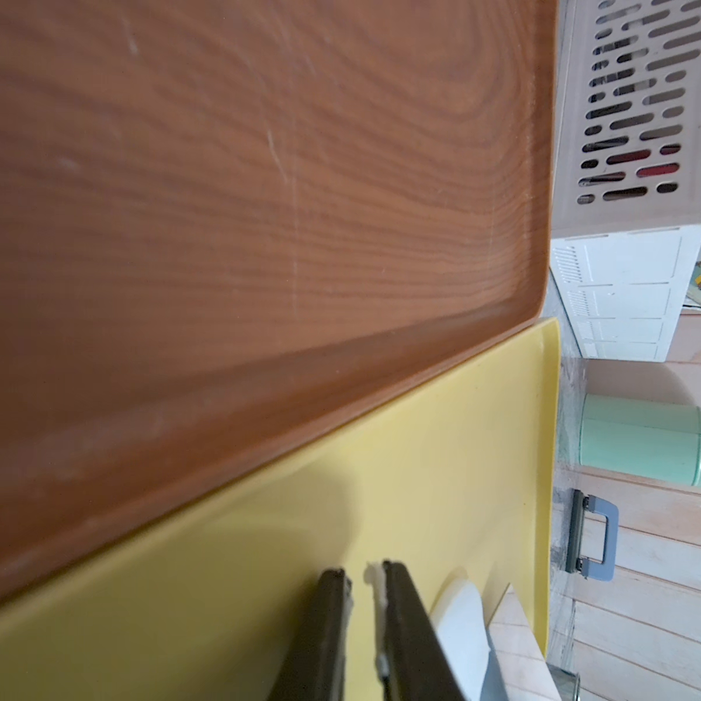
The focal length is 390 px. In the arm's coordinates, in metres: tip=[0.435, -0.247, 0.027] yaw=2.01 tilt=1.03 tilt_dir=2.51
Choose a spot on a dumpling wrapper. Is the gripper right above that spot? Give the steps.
Dumpling wrapper: pixel (461, 613)
Going straight down, the gripper lands at: (344, 572)
Offset right in the picture ≈ 0.080 m
Offset up in the picture ≈ -0.054 m
Picture right, in the arm's axes = (cos(yaw), sin(yaw)) = (cos(2.01), sin(2.01)) = (-0.425, 0.905)
Picture up, in the arm's axes = (-sin(yaw), cos(yaw)) = (-0.905, -0.425)
Move = offset right × picture right + offset up × picture up = 0.080 × (-0.425, 0.905) + (-0.054) × (-0.905, -0.425) = (0.015, 0.095) m
Goal = tip + move = (0.435, -0.247) + (0.015, 0.095) = (0.450, -0.152) m
Length of the move = √(0.015² + 0.095²) = 0.096 m
Lined up (within 0.02 m)? 0.096 ≥ 0.02, so no
